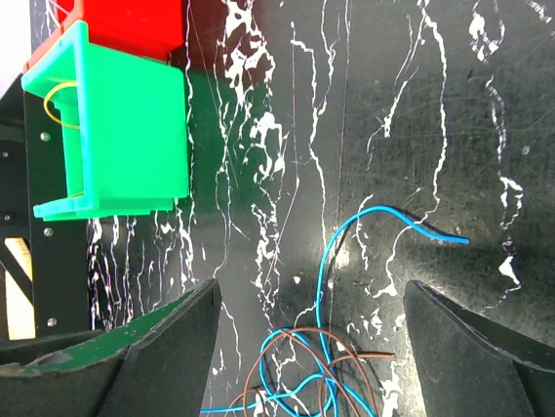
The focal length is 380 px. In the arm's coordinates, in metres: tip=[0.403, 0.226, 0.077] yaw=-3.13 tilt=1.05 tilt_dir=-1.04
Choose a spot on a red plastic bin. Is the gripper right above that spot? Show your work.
Red plastic bin: at (143, 28)
Spot straight below the gripper: (392, 274)
Gap right in the picture: about -0.179 m
Gap up in the picture: about 0.173 m
Picture right, in the arm's axes = (cos(yaw), sin(yaw)) = (cos(-3.13), sin(-3.13)) = (-1.000, -0.012)
Picture up, in the arm's axes = (-sin(yaw), cos(yaw)) = (0.012, -1.000)
Move = gap right * picture right + gap up * picture up = -0.179 * (-1.000, -0.012) + 0.173 * (0.012, -1.000) = (0.181, -0.171) m
Target = tip + move = (0.403, 0.226) + (0.181, -0.171) = (0.584, 0.055) m
Distance to move = sqrt(0.181^2 + (-0.171)^2) = 0.249 m
Lined up (within 0.02 m)? 0.249 >= 0.02, so no
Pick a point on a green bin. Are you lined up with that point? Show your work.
Green bin: at (127, 160)
Spot straight below the gripper: (392, 274)
Gap right in the picture: about -0.175 m
Gap up in the picture: about 0.074 m
Picture right, in the arm's axes = (cos(yaw), sin(yaw)) = (cos(-3.13), sin(-3.13)) = (-1.000, -0.012)
Picture up, in the arm's axes = (-sin(yaw), cos(yaw)) = (0.012, -1.000)
Move = gap right * picture right + gap up * picture up = -0.175 * (-1.000, -0.012) + 0.074 * (0.012, -1.000) = (0.176, -0.072) m
Target = tip + move = (0.403, 0.226) + (0.176, -0.072) = (0.579, 0.154) m
Distance to move = sqrt(0.176^2 + (-0.072)^2) = 0.190 m
Lined up (within 0.02 m)? 0.190 >= 0.02, so no
